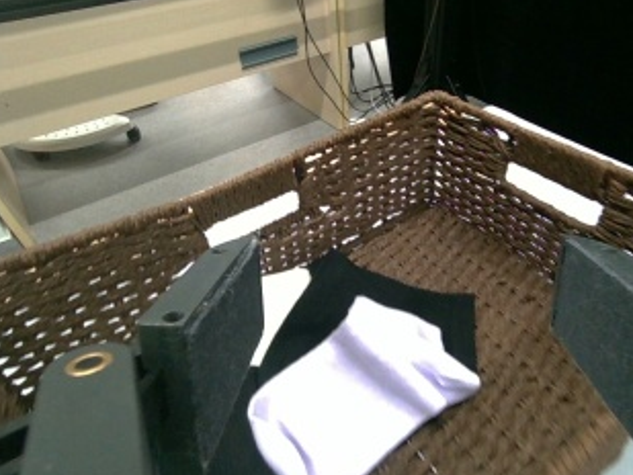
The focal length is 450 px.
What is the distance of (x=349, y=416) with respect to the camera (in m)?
0.272

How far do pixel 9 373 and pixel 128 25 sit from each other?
4.152ft

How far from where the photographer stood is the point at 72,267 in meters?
0.287

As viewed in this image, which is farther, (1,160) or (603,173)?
(1,160)

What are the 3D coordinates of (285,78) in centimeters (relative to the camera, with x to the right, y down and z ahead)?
(-13.7, -74.1, 210.3)

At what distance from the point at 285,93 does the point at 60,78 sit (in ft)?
3.494

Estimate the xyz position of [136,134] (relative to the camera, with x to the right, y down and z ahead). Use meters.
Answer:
(-0.759, -0.440, 1.978)

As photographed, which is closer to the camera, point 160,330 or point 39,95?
point 160,330

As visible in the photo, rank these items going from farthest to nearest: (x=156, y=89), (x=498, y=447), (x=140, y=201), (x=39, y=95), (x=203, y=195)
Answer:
(x=140, y=201), (x=156, y=89), (x=39, y=95), (x=203, y=195), (x=498, y=447)

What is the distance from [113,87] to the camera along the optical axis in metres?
1.385

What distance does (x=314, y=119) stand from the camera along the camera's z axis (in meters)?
1.992

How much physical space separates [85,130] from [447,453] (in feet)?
6.380

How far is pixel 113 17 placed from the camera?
128.1 centimetres

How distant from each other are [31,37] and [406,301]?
4.340 feet

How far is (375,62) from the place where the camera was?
1.869 metres

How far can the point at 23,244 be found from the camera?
1468 millimetres

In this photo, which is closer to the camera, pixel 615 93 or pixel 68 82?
pixel 615 93

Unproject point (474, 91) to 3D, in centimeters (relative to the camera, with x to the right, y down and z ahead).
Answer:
(57.2, -53.0, 155.7)

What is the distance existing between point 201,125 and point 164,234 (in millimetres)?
1843

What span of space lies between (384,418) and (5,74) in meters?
1.396

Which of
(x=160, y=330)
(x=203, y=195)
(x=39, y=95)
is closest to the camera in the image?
(x=160, y=330)

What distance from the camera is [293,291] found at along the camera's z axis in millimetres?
353

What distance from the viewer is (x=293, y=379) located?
28.9 centimetres
